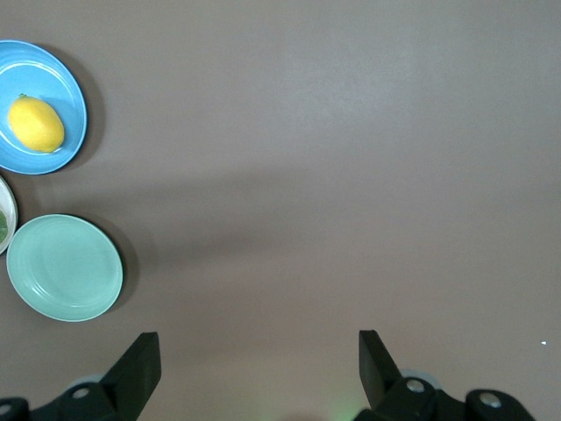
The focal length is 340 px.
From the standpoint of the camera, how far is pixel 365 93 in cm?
53.0

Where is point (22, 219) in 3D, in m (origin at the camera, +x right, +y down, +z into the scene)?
(-0.451, 0.013, 0.582)

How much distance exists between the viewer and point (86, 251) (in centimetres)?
58.6

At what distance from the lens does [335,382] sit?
65.1cm

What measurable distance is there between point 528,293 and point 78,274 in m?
0.805

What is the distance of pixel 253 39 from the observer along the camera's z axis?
1.685ft

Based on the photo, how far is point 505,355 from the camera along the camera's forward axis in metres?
0.635

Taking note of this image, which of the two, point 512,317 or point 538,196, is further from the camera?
point 512,317

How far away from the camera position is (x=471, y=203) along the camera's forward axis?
56.8 centimetres

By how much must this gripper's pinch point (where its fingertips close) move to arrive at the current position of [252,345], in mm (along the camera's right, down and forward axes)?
(-45, 189, 470)

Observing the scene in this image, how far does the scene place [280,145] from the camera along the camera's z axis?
0.549m

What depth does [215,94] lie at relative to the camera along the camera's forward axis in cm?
53.2

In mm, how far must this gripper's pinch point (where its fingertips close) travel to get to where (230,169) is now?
423

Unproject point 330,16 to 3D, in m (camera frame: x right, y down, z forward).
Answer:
(0.071, -0.294, 0.505)

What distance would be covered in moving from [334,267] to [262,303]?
14.5cm

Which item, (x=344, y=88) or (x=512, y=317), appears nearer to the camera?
(x=344, y=88)

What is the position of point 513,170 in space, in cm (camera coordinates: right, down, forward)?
(38.0, -6.8, 55.4)

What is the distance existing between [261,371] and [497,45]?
2.239 feet

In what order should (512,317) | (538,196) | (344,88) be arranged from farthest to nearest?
(512,317)
(538,196)
(344,88)

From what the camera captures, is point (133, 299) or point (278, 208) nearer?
point (278, 208)

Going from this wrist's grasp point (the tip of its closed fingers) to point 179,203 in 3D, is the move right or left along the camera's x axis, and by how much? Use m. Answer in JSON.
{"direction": "left", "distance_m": 0.164}

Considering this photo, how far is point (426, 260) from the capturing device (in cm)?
59.2

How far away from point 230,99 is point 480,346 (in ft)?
2.071

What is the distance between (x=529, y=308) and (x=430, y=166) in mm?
329

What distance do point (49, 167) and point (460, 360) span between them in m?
0.802

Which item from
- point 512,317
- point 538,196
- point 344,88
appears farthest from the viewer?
point 512,317

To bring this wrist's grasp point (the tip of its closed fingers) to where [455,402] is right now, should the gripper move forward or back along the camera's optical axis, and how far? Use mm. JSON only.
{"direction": "back", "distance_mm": 60}
